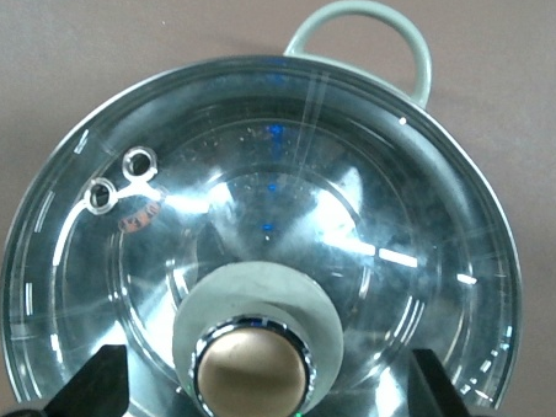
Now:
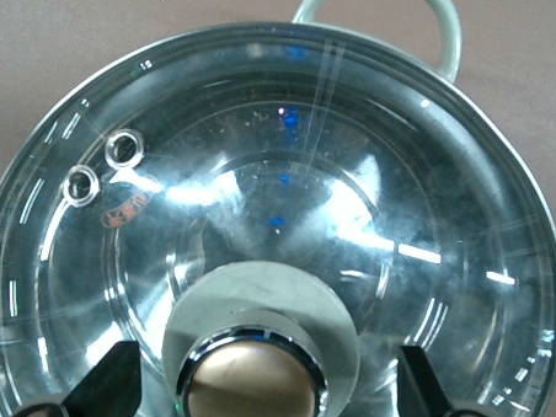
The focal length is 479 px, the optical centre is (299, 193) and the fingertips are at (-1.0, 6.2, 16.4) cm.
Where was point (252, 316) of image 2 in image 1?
[252, 307]
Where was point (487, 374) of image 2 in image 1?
[456, 365]
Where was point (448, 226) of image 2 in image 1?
[419, 232]
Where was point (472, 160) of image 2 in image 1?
[441, 174]
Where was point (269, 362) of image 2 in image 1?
[267, 346]
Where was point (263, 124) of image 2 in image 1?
[256, 140]
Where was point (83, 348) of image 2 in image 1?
[90, 344]
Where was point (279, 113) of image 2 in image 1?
[271, 130]
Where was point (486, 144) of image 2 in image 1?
[453, 161]
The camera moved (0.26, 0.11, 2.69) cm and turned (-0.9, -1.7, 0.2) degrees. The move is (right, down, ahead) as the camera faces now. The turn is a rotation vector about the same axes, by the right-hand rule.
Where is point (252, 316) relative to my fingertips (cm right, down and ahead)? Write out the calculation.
Same point in image 1: (252, 307)
Lens distortion: small
With the camera's turn undone = (252, 307) rotated by (0.9, 1.7, -0.2) degrees = (267, 299)
Disparity in y = 299 - 316 = -17 px
Pixels from centre = 299 - 193 = 106 px
Depth = (focal length * move down - pixels from centre * move ahead) / disparity = (479 * 0.11 - 106 * 2.69) / (-17) = (52.69 - 285.14) / (-17) = -232.45 / (-17) = 13.7 cm
Right of the camera = (x - centre x) * depth / focal length = (252 - 299) * 13.7 / 479 = -1.3 cm
Down from the camera = (y - centre y) * depth / focal length = (316 - 193) * 13.7 / 479 = 3.5 cm
From the fingertips = (right, down, depth) - fingertips = (-1.3, 3.5, 13.7) - (-1.0, 6.2, 16.4) = (-0.3, -2.7, -2.7) cm
If I closed now, would that point be between the fingertips? no
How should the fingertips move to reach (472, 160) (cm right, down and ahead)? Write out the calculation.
Same point in image 1: (441, 174)
Lens distortion: small
With the camera's turn undone = (441, 174) rotated by (0.9, 1.7, -0.2) degrees = (457, 166)
Disparity in x = 457 - 472 = -15 px
Pixels from centre = 457 - 299 = 158 px
Depth = (focal length * move right - pixels from centre * move ahead) / disparity = (479 * 0.26 - 158 * 2.69) / (-15) = (124.54 - 425.02) / (-15) = -300.48 / (-15) = 20.0 cm
Right of the camera = (x - centre x) * depth / focal length = (472 - 299) * 20.0 / 479 = 7.2 cm
Down from the camera = (y - centre y) * depth / focal length = (160 - 193) * 20.0 / 479 = -1.4 cm
From the fingertips = (right, down, depth) - fingertips = (7.2, -1.4, 20.0) - (-1.0, 6.2, 16.4) = (8.2, -7.6, 3.6) cm
If I closed now, would that point be between the fingertips? no
